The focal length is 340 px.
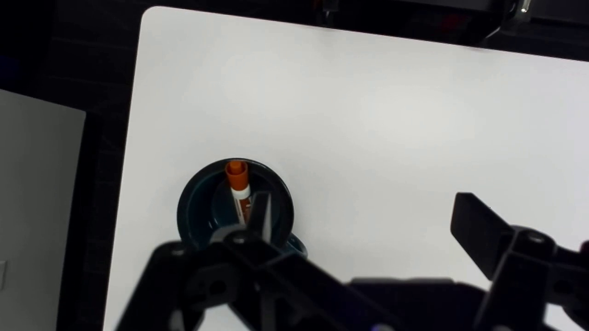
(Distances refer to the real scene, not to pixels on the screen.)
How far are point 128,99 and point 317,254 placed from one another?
3.225ft

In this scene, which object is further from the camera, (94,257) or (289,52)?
(94,257)

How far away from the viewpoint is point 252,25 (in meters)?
0.393

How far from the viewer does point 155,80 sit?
0.392 metres

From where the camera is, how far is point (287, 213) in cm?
30.2

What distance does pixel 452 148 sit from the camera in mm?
390

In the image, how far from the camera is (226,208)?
0.376 meters

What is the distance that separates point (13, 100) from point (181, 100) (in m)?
0.659

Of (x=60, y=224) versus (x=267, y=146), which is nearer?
(x=267, y=146)

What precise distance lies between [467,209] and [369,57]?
0.288 metres

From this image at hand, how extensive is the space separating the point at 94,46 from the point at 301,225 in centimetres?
109.4

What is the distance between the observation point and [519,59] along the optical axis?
0.395 metres

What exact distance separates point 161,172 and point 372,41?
0.289 metres

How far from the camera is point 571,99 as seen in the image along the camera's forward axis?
1.289ft

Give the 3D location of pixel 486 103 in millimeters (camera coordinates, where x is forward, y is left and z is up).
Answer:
(392, -220, 74)

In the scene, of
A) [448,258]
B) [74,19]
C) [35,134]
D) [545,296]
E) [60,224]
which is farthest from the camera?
[74,19]

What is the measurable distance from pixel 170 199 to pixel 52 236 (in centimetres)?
80.9

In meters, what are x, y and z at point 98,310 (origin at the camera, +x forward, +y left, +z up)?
(1.102, 0.645, -0.468)

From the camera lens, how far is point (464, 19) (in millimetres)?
407

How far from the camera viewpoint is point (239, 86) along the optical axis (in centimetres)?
39.1

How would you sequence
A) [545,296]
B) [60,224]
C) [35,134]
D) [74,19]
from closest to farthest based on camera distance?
[545,296] < [35,134] < [60,224] < [74,19]

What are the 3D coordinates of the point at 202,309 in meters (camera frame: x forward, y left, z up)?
(0.114, 0.032, -0.048)

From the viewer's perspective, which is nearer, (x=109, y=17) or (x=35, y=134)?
(x=35, y=134)
